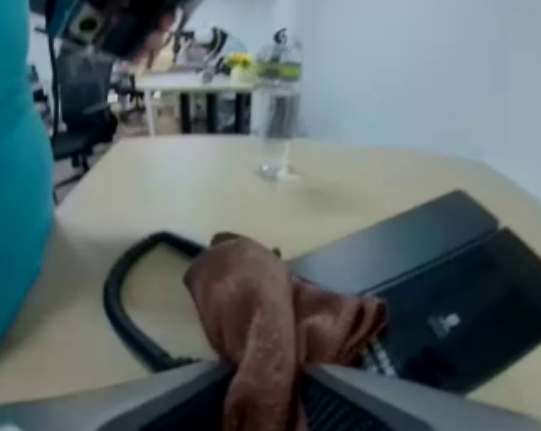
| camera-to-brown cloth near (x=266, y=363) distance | 3in |
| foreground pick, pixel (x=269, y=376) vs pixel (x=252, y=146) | pixel (x=269, y=376) |
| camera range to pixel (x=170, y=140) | 20in |
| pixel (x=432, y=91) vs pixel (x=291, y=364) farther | pixel (x=432, y=91) |
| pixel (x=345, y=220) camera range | 12in |
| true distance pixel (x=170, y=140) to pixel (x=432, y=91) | 38in |
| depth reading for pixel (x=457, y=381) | 3in |
